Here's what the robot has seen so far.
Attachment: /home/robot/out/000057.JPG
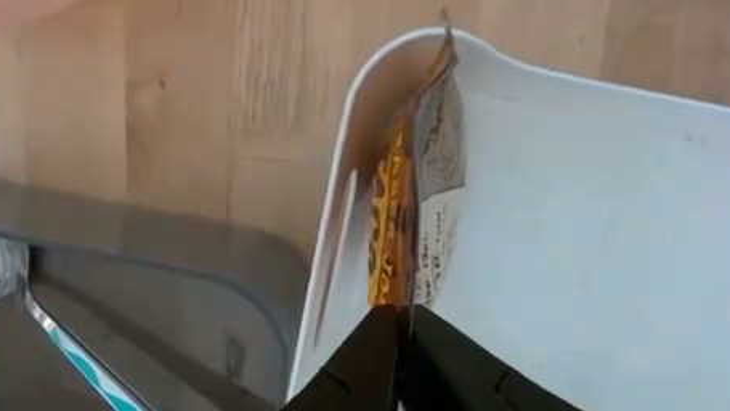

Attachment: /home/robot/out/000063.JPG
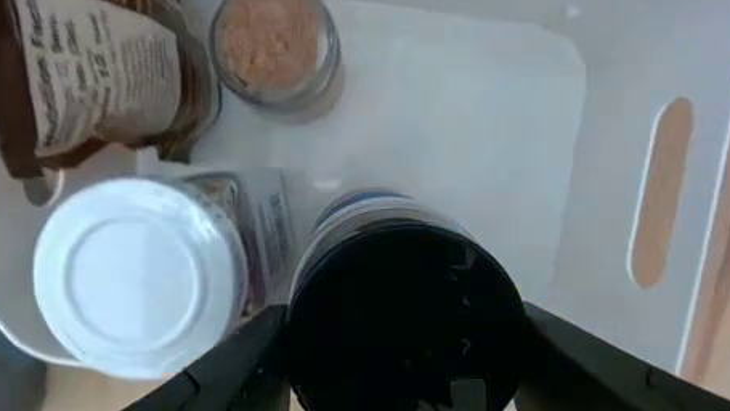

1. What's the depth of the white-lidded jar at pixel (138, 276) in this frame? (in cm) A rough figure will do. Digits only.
11
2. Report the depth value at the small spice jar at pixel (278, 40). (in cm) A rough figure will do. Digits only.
15
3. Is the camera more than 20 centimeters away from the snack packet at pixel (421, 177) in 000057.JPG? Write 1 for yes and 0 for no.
0
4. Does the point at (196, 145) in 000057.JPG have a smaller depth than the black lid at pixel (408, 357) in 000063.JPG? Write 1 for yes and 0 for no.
0
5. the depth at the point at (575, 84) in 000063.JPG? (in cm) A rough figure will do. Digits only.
21
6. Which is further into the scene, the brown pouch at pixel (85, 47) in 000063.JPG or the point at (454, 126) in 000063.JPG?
point at (454, 126) in 000063.JPG
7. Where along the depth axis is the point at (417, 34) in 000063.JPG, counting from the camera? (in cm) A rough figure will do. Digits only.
21
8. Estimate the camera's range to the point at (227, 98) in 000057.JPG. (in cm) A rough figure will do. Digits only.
21
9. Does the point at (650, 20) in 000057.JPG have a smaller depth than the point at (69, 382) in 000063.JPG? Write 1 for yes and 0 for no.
1
